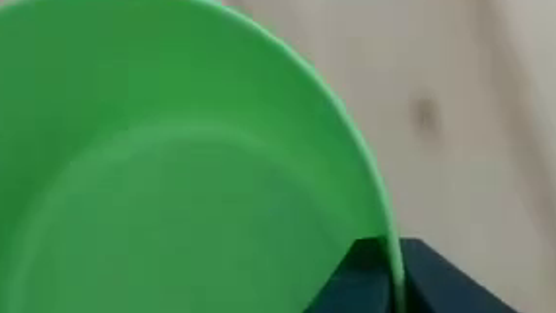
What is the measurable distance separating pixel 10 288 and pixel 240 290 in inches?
2.15

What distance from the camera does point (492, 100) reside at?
0.269 meters

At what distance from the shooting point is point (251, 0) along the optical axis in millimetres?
289

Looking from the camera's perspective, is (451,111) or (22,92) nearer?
(22,92)

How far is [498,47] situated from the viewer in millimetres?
279

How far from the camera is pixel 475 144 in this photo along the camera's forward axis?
0.261 metres

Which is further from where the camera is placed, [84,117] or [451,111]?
[451,111]

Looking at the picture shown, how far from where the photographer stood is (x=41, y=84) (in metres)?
0.139

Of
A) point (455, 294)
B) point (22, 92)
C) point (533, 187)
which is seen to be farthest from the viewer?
point (533, 187)

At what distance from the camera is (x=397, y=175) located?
0.257 m

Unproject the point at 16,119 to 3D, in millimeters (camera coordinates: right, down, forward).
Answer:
(-56, -8, 142)

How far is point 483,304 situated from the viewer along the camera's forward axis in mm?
77

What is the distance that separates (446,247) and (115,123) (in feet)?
0.483

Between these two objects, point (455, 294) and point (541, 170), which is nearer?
point (455, 294)

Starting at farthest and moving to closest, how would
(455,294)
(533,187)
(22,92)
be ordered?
(533,187) → (22,92) → (455,294)

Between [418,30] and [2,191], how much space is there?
19.4 cm

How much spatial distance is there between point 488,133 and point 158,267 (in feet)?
0.550

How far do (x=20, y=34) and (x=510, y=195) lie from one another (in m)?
0.195

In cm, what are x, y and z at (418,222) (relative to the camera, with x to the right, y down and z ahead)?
(5.7, 2.6, 24.9)

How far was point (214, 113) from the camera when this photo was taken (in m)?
0.146

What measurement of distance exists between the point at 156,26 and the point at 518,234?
178 millimetres

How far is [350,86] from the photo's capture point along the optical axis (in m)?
0.272

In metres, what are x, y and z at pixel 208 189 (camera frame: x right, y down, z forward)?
(-0.015, 0.008, 0.149)
